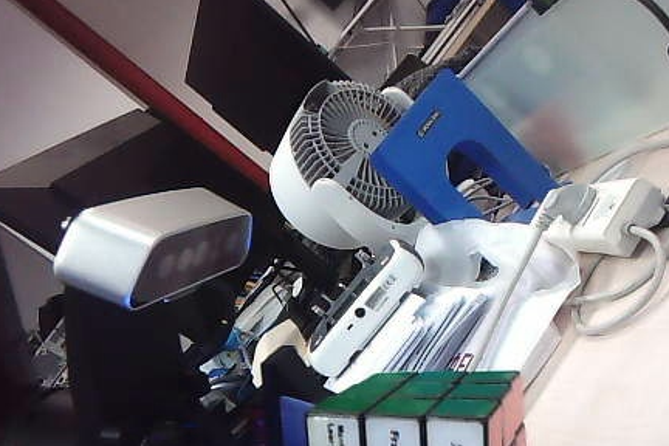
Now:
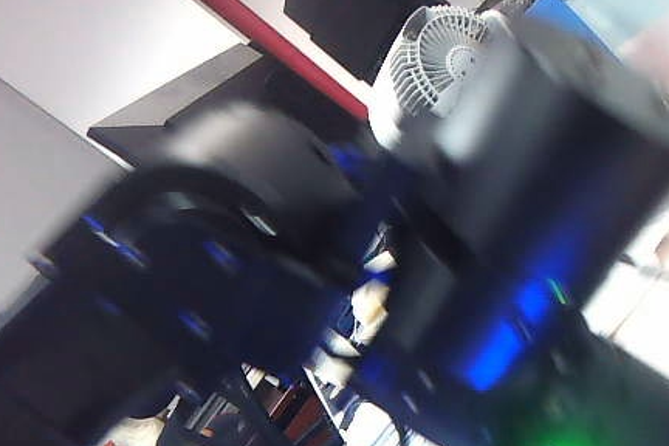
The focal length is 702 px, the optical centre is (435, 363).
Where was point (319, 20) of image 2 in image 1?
[221, 93]
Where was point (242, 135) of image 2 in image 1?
moved
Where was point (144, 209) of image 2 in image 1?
moved
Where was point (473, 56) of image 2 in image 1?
[375, 130]
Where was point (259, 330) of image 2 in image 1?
moved
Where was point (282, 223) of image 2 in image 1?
moved
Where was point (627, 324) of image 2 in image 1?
[530, 392]
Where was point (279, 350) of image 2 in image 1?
moved
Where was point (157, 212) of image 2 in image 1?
moved
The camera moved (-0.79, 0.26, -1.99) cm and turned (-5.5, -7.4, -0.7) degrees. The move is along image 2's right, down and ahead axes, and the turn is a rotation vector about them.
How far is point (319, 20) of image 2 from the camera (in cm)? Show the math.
Same point in image 1: (221, 93)
Lens distortion: small
With the camera's turn undone = (221, 93) rotated by (5.5, 7.4, 0.7) degrees = (314, 20)
Shift in x = 314 - 319 = -5 px, too small to triangulate
Estimated depth ≈ 162.6 cm
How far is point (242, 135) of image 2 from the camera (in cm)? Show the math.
Same point in image 1: it moved, so can't triangulate
Estimated depth ≈ 19.1 cm
